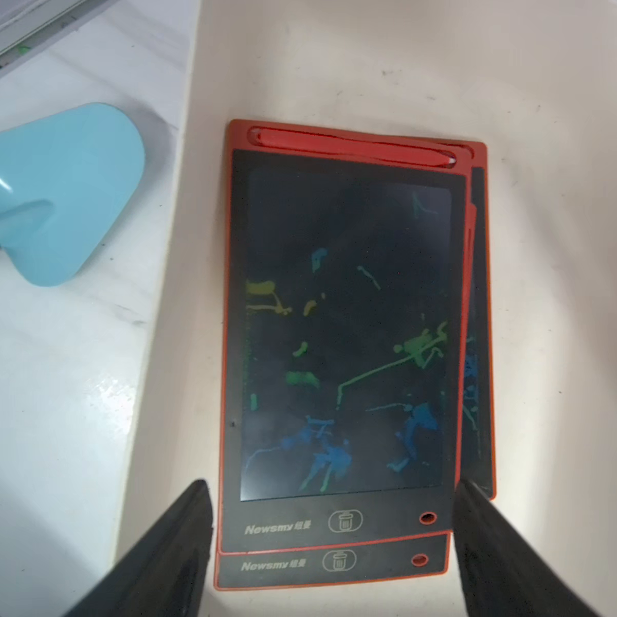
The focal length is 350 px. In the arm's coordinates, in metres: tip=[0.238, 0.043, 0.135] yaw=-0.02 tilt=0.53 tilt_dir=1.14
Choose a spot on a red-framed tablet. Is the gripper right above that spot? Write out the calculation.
Red-framed tablet: at (353, 211)
Going straight down, the gripper lands at: (296, 402)
Gap right in the picture ≈ 0.032 m
Gap up in the picture ≈ 0.103 m
Picture right, in the arm's axes = (cos(yaw), sin(yaw)) = (cos(-0.02), sin(-0.02)) = (1.000, -0.020)
Picture up, in the arm's axes = (-sin(yaw), cos(yaw)) = (0.020, 1.000)
Move = gap right × picture right + gap up × picture up = 0.032 × (1.000, -0.020) + 0.103 × (0.020, 1.000) = (0.034, 0.102) m
New position = tip + move = (0.238, 0.043) + (0.034, 0.102) = (0.272, 0.145) m
Distance to move = √(0.034² + 0.102²) = 0.108 m
Lined up (within 0.02 m)? 0.108 ≥ 0.02, so no
